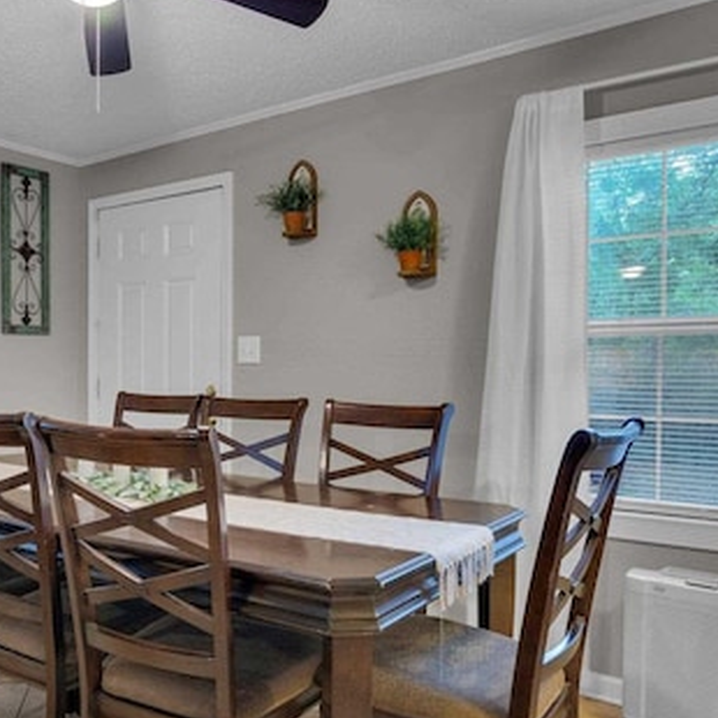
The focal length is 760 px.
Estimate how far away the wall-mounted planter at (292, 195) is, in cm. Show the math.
Endpoints: (301, 159), (301, 241)
Real size ≈ 36.0 cm
Apparent size = 241 - 159 = 82 px
Depth = focal length · real size / apparent size = 760 · 36.0 / 82 = 333.7 cm
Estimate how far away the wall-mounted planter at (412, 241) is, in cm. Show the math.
Endpoints: (416, 190), (416, 281)
Real size ≈ 36.1 cm
Apparent size = 281 - 190 = 91 px
Depth = focal length · real size / apparent size = 760 · 36.1 / 91 = 301.5 cm
